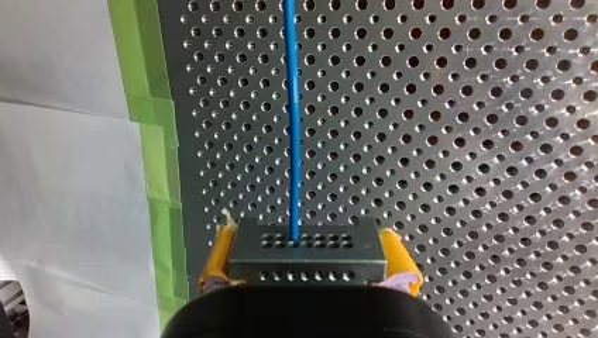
| shallower of the spot at (51, 59) and the spot at (446, 66) | The spot at (446, 66). |
| closer one (the spot at (508, 282), the spot at (208, 238)) | The spot at (508, 282). |
| real distance the spot at (175, 24) to the spot at (446, 66) | 22.6 cm. |
| the spot at (175, 24) distance from viewpoint | 36.4 cm. |
| the spot at (388, 195) depth (from camera) | 36.8 cm. |
